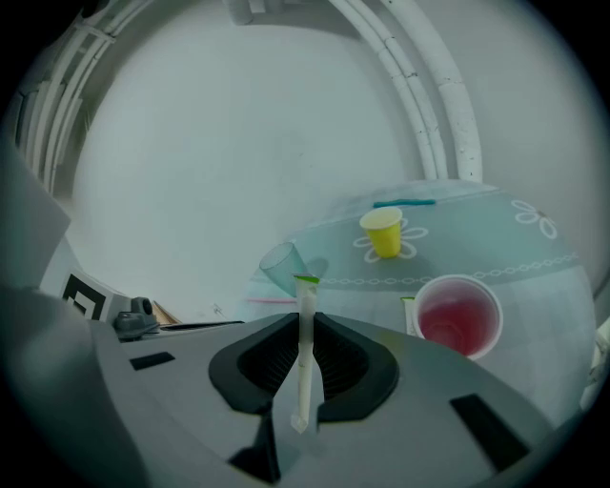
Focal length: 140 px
how much farther the surface at (261, 125) is than the surface at (398, 245): 35 centimetres
nearer item, the surface at (186, 176) vs the surface at (272, 332): the surface at (272, 332)
distance between the surface at (272, 332) and the surface at (398, 245): 25 centimetres
more remote of the surface at (291, 187) and the surface at (397, 200): the surface at (291, 187)
